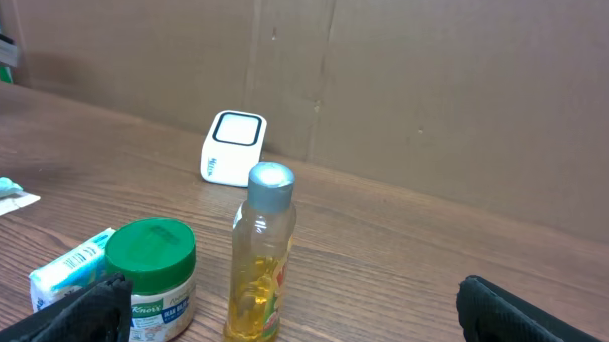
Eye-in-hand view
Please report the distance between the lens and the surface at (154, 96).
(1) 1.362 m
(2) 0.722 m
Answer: 2
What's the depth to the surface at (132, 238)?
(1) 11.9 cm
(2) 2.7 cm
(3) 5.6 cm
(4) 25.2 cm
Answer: 4
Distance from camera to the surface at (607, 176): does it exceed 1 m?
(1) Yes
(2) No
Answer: 2
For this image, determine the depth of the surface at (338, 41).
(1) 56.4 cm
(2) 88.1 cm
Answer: 1
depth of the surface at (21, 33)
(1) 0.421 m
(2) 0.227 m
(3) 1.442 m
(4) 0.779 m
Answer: 4
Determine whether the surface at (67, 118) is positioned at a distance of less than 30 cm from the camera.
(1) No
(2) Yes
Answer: 1
